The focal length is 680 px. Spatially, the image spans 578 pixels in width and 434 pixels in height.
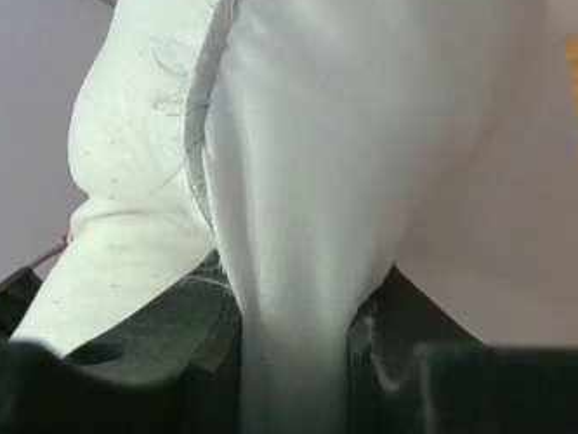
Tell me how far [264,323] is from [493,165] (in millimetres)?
70

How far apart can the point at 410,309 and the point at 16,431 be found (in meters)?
0.063

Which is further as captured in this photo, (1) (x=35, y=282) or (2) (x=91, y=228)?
(1) (x=35, y=282)

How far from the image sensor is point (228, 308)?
3.72 inches

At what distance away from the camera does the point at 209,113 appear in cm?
10.5

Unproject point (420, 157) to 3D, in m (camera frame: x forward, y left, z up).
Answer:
(0.107, -0.021, 0.010)

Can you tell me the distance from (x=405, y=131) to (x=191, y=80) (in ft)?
0.114

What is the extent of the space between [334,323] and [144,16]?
0.068 metres

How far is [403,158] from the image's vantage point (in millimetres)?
105

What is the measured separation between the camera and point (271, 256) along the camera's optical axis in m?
0.099

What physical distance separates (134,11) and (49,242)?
2.922ft

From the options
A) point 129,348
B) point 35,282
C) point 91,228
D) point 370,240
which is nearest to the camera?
point 129,348

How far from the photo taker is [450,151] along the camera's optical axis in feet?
0.366

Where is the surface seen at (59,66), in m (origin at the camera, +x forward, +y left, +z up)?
(0.956, 0.322, 0.213)

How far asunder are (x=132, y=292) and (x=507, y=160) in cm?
8.3

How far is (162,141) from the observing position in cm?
11.3

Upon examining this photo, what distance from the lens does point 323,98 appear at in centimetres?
10.4

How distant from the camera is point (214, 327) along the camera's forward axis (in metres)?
0.087

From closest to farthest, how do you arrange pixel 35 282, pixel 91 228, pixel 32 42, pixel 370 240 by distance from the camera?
pixel 370 240, pixel 91 228, pixel 35 282, pixel 32 42

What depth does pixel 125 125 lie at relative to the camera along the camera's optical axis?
122 millimetres

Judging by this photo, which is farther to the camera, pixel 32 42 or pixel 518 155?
pixel 32 42

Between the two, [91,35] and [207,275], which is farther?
[91,35]

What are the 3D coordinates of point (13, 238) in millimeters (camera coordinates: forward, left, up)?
(941, 369, -26)
